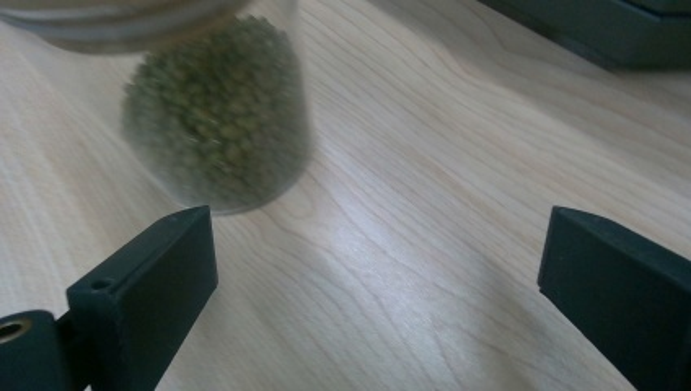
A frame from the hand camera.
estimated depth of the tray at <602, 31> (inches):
6.6
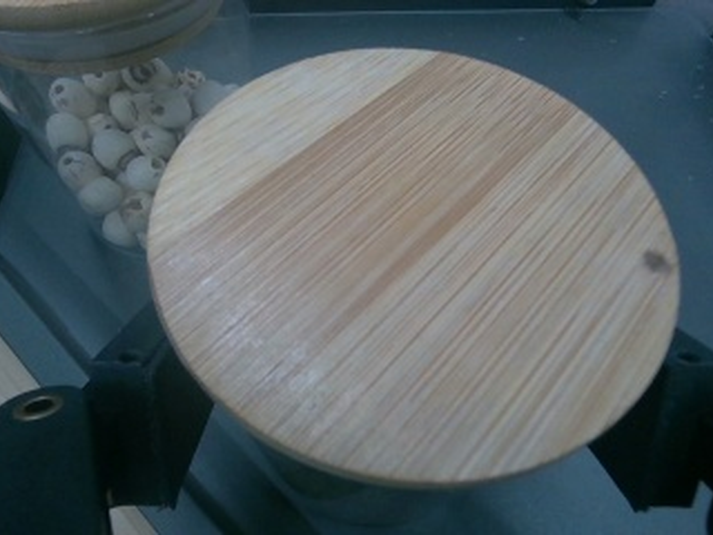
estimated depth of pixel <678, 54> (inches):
8.1
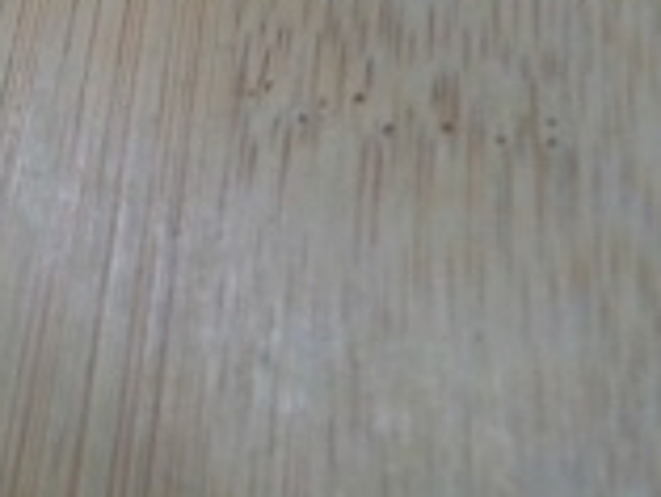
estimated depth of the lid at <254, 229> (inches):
2.3
